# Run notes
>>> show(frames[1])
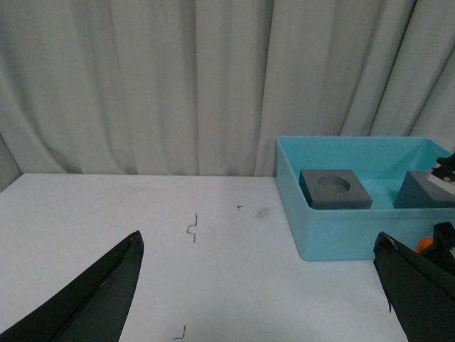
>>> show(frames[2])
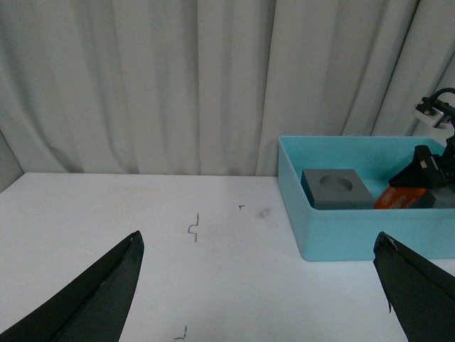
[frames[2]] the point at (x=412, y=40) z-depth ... 46 cm
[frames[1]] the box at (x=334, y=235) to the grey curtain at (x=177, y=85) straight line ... 36 cm
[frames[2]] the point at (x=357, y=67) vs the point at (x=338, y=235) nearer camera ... The point at (x=338, y=235)
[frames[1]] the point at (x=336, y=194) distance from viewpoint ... 42 cm
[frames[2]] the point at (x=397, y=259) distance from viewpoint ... 9 cm
